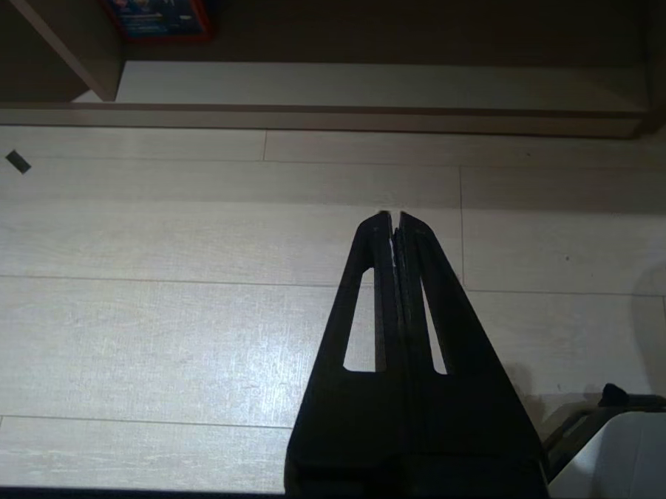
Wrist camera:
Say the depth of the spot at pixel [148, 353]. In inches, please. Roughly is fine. 27 in.
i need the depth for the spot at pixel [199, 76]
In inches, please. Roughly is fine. 28 in.
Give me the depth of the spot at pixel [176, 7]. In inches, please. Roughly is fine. 26 in.
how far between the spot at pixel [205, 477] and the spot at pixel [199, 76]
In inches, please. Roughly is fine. 22 in.
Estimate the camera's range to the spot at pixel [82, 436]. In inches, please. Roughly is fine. 26 in.
